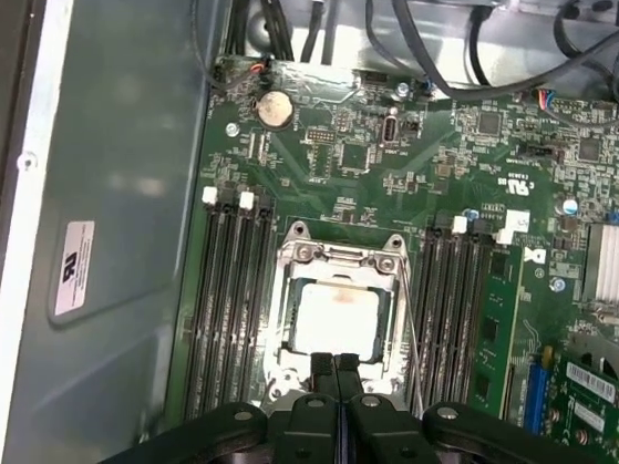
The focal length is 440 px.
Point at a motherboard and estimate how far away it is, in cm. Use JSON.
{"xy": [380, 176], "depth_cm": 25.1}
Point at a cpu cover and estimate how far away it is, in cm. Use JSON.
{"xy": [340, 256], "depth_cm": 24.4}
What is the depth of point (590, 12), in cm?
26.6
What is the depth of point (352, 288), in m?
0.242
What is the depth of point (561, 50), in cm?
24.1
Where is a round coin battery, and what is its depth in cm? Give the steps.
Pixel: (277, 106)
Opposite edges: (267, 93), (283, 125)
Span in the image = √((283 - 267)² + (125 - 93)²) = 36 px
True span ≈ 2.1 cm
Distance from the camera = focal length · true span / span in the image = 440 · 2.1 / 36 = 25.7 cm
